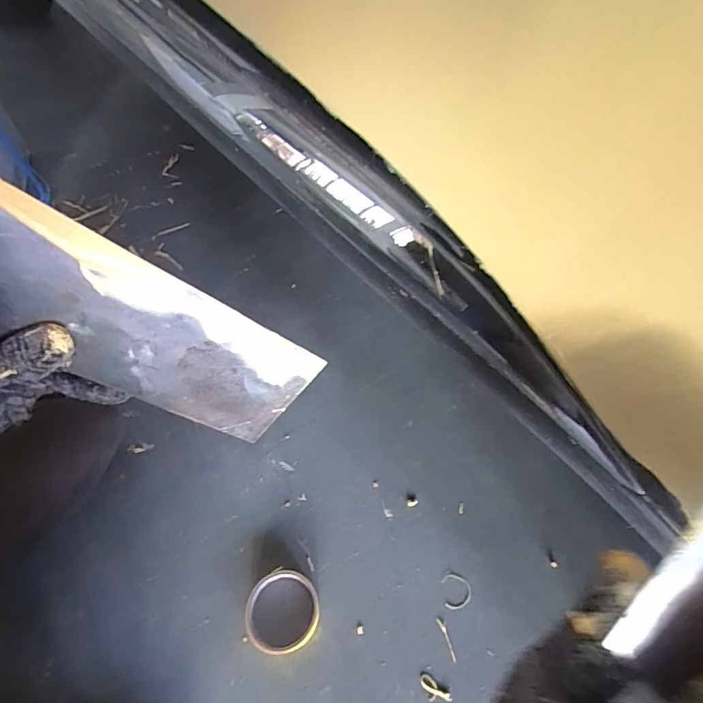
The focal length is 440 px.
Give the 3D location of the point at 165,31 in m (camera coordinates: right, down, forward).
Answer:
(-0.212, -0.366, 0.505)

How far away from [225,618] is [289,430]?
256 millimetres

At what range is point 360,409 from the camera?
2.341 ft

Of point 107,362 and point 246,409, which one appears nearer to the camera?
point 107,362

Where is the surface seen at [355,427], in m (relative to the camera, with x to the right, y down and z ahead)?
(0.007, 0.120, 0.698)

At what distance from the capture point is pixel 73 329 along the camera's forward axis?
0.824ft

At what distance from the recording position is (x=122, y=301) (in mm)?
244

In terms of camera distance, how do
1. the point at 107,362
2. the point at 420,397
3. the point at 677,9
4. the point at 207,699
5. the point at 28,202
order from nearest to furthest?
the point at 28,202 → the point at 107,362 → the point at 677,9 → the point at 207,699 → the point at 420,397

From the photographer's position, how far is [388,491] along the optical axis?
0.636 meters

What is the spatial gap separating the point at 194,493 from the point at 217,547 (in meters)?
0.083

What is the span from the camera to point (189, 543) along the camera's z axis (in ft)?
1.936

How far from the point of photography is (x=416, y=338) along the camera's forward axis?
2.562 feet

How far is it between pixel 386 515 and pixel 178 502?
29.2 cm

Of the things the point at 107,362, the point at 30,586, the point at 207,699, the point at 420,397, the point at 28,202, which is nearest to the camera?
the point at 28,202

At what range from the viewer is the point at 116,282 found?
0.240 metres

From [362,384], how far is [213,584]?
0.355 metres

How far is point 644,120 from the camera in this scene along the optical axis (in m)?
0.383

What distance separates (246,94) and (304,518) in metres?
0.517

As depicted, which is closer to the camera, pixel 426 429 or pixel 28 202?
pixel 28 202

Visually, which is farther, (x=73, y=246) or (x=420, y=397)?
(x=420, y=397)

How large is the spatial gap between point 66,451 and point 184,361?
1.308 ft

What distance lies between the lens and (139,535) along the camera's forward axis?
59.3 centimetres

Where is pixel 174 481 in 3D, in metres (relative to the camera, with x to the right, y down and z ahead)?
(-0.253, 0.187, 0.632)
